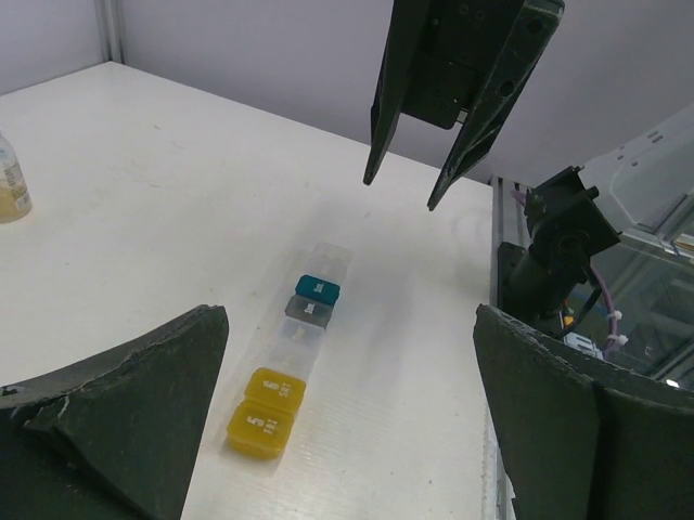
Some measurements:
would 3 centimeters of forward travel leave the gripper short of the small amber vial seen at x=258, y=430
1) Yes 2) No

2

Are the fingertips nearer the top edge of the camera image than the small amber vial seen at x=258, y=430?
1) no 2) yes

2

